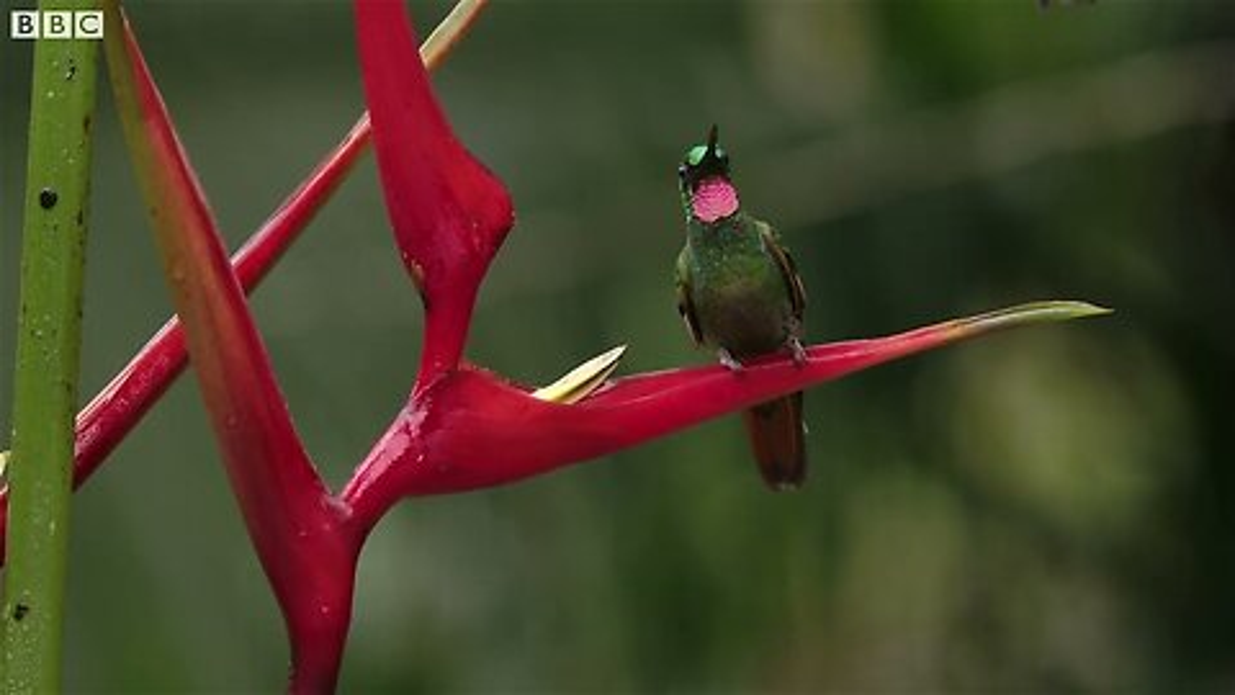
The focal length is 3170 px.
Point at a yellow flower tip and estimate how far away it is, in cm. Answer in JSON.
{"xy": [582, 379], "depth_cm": 67.3}
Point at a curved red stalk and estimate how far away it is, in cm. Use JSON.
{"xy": [605, 420], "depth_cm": 65.5}
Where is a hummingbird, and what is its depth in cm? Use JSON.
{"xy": [742, 302], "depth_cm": 89.1}
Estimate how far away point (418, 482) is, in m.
0.653
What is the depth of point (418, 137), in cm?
64.3
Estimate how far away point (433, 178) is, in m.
0.648
